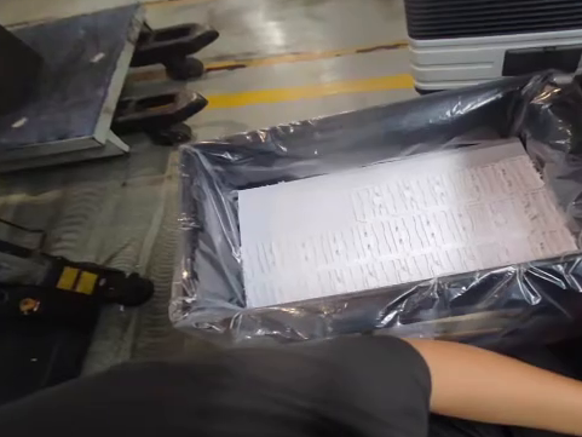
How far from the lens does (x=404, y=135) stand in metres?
0.56

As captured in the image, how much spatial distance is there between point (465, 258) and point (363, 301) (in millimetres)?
196

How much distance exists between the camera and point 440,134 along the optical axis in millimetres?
552

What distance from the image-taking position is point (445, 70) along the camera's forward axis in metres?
0.90

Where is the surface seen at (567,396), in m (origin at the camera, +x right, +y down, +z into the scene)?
(0.213, 0.181, 0.232)

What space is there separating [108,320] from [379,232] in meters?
1.20

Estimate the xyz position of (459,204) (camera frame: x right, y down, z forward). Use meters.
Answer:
(0.250, -0.032, 0.554)

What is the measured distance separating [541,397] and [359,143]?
484 mm

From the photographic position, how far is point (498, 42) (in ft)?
2.72

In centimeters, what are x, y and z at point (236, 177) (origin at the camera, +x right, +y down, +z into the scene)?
(-8.2, -8.4, 71.6)

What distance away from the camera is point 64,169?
1900 millimetres

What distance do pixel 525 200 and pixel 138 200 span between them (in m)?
1.43

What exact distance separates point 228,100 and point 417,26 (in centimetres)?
90.8

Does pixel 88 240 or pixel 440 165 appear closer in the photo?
pixel 440 165

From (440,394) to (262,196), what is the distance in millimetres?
521

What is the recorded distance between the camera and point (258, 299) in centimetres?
58.0

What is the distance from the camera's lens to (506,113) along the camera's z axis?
53.9 centimetres

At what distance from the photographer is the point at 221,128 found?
1.76 m

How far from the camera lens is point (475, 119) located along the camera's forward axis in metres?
0.54
